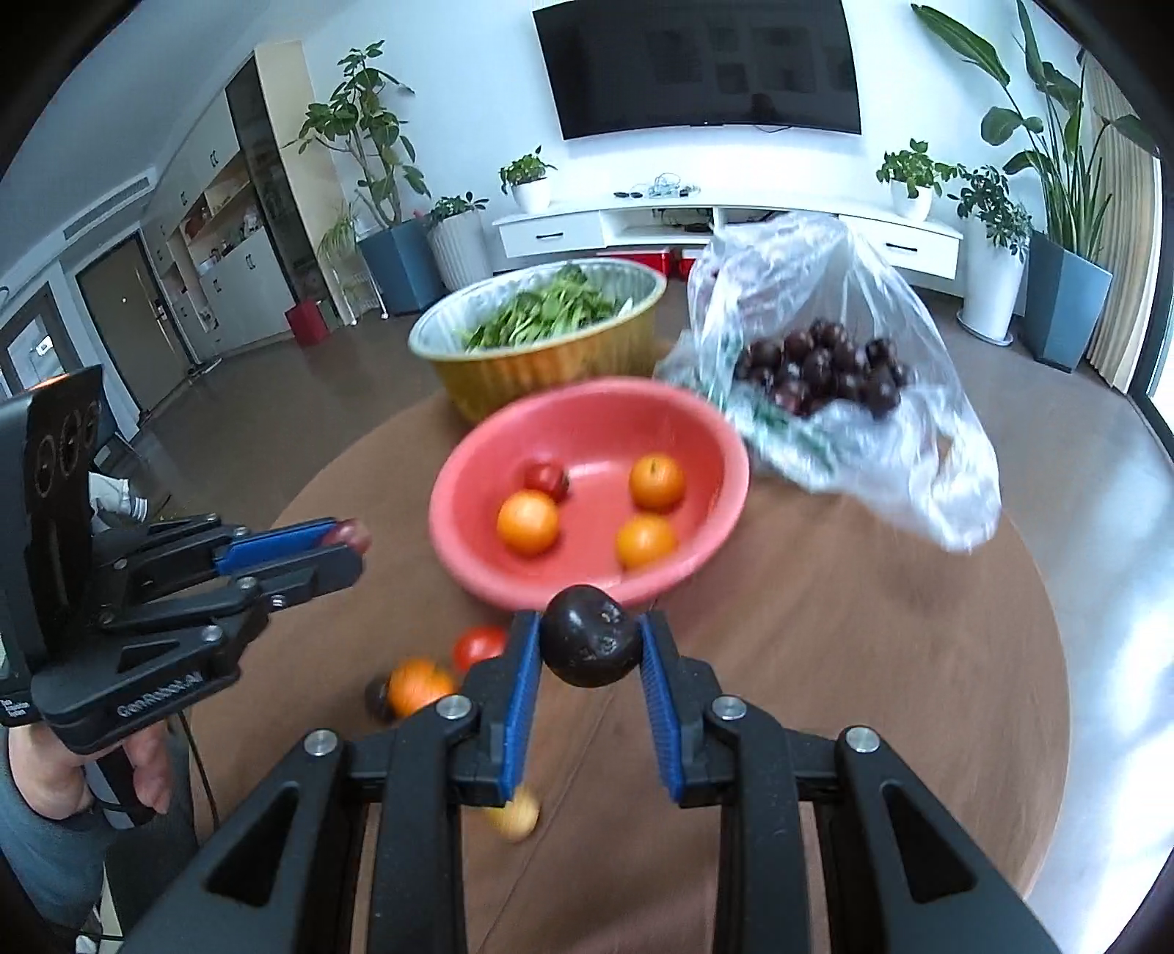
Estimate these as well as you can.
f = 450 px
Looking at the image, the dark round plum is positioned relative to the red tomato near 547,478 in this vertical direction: down.
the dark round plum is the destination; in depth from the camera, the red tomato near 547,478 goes closer
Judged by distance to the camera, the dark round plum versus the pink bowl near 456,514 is closer.
